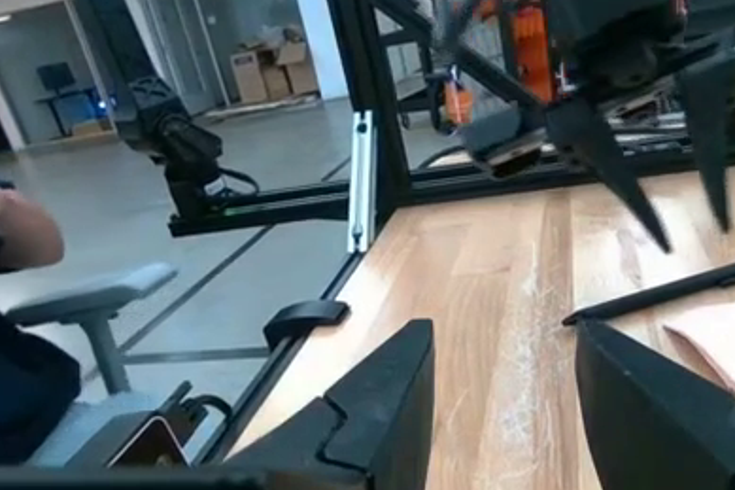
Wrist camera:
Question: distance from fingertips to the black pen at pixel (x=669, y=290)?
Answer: It's 300mm.

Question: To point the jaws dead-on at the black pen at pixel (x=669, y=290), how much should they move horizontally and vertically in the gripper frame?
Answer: Move the gripper 129mm right and 107mm down.

